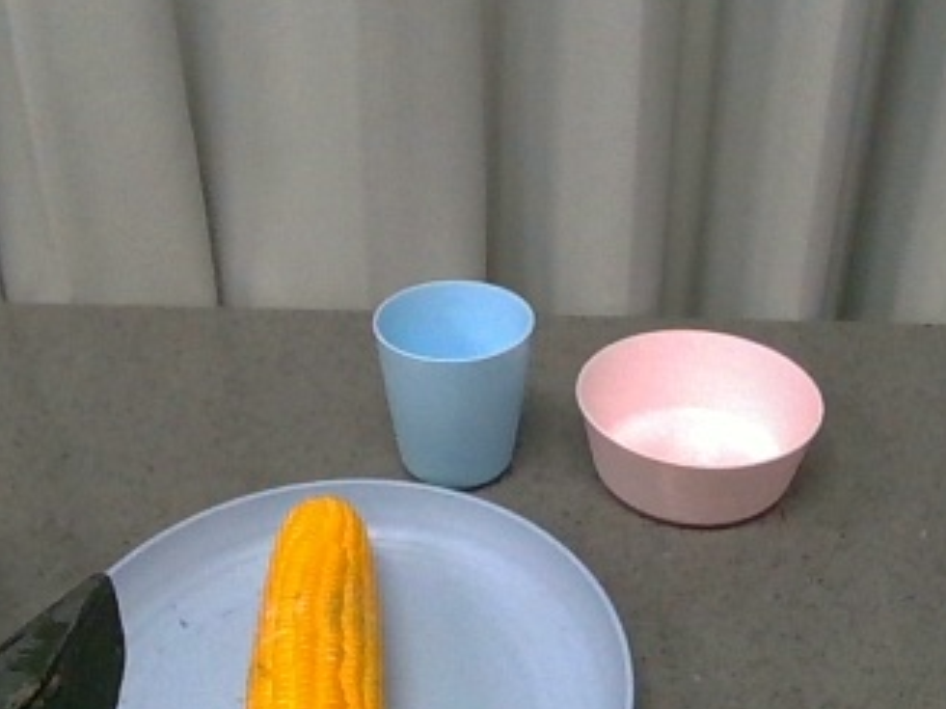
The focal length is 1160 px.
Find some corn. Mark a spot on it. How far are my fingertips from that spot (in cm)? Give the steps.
Where the fingertips would meet: pixel (569, 605), depth ≈ 10.0 cm
Corn: pixel (310, 664), depth ≈ 40.6 cm
Ahead = object depth − fingertip depth = 40.6 − 10.0 = 30.6 cm
Right of the fingertips ≈ -6.7 cm
Down from the fingertips ≈ 8.9 cm
Straight-line distance = √(ahead² + right² + down²) = √(30.6² + (-6.7)² + 8.9²) = 32.6 cm
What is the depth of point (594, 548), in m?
0.536
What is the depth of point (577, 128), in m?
0.684
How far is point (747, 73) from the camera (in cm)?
68.6
